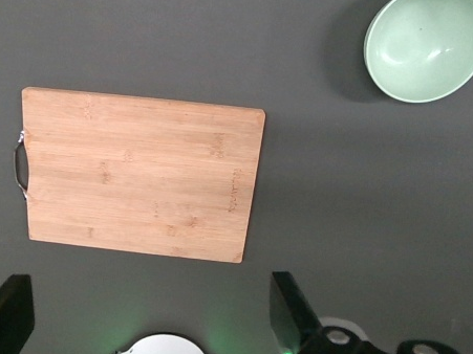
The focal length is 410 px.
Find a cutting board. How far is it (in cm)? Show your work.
Position in the image: (144, 175)
Opposite edges: (29, 163), (253, 186)
Size in pixels = √((253 − 29)² + (186 − 163)²) = 225 px
Physical size ≈ 32.6 cm
Distance from the camera = focal length × physical size / size in pixels = 410 × 32.6 / 225 = 59.4 cm
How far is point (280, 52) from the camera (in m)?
0.529
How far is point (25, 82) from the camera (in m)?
0.563
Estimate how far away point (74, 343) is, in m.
0.706
